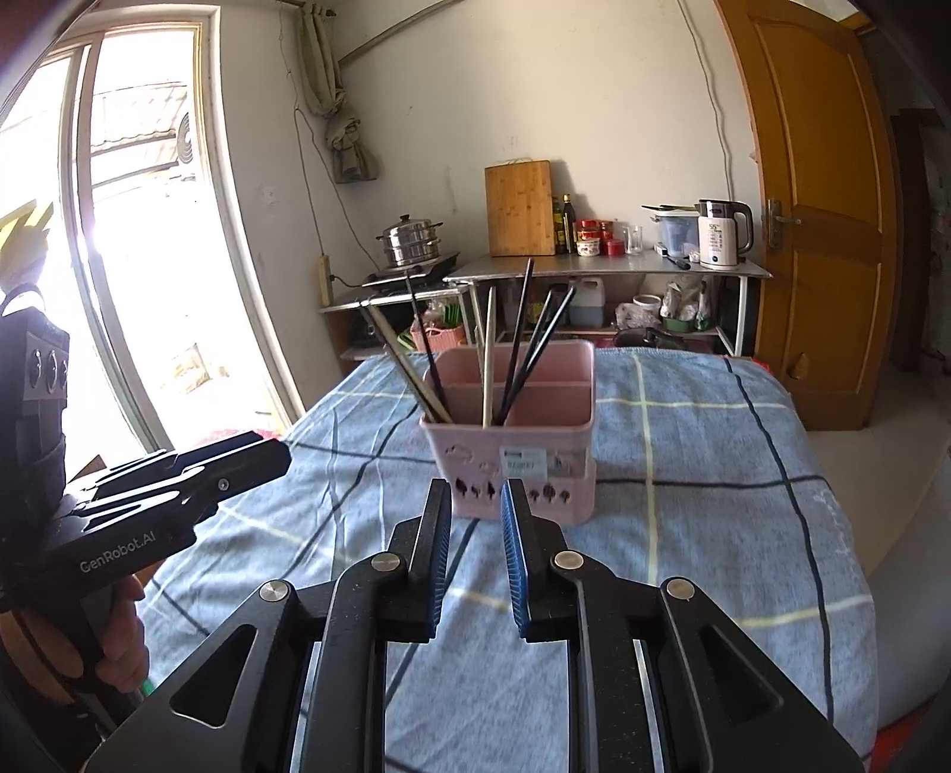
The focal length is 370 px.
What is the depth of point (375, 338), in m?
1.643
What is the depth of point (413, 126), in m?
1.410
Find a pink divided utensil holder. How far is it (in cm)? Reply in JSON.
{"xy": [542, 444], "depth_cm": 28.2}
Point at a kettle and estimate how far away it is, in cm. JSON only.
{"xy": [718, 216], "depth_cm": 87.4}
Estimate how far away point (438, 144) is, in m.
1.437
